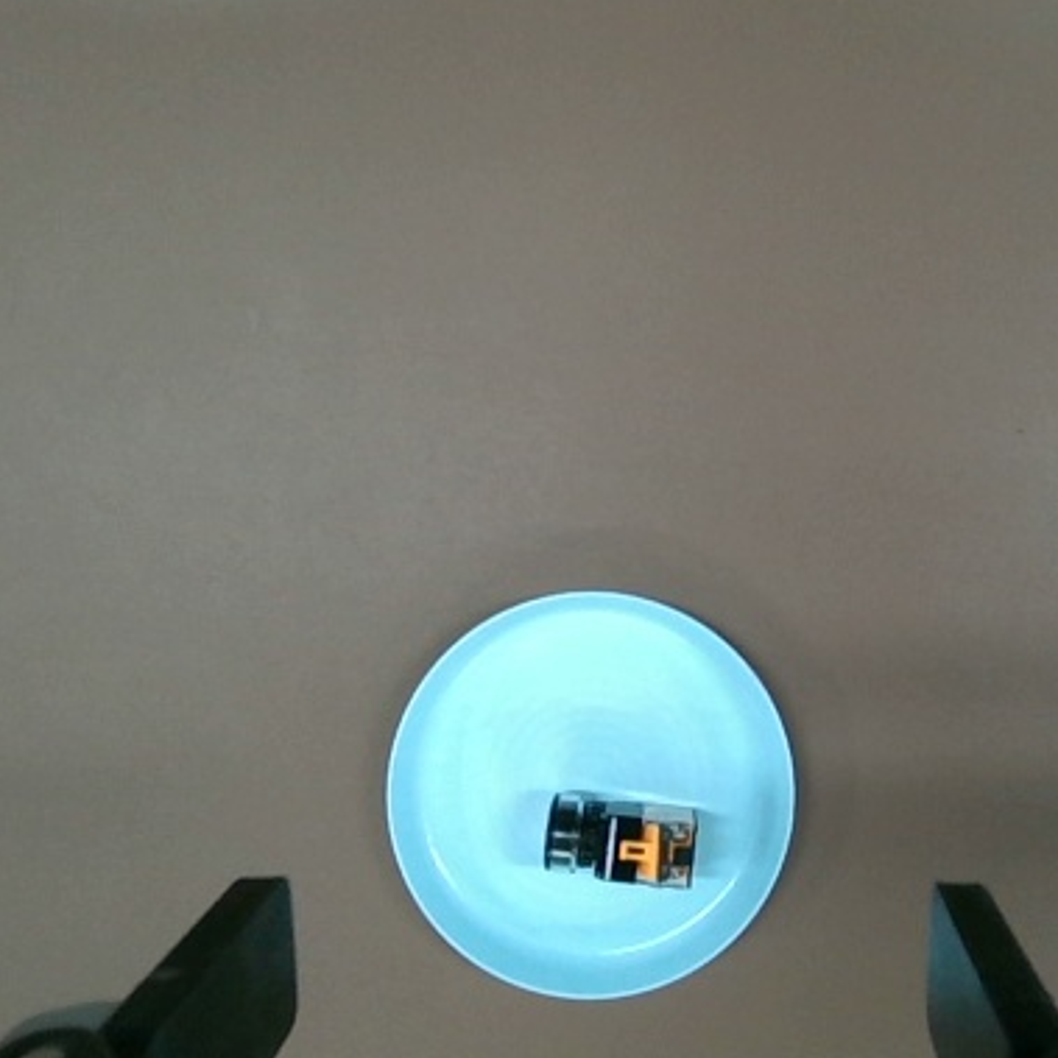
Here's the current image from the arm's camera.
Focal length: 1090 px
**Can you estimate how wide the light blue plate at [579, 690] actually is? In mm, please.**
186 mm

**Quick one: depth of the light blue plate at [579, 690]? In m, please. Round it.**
0.51 m

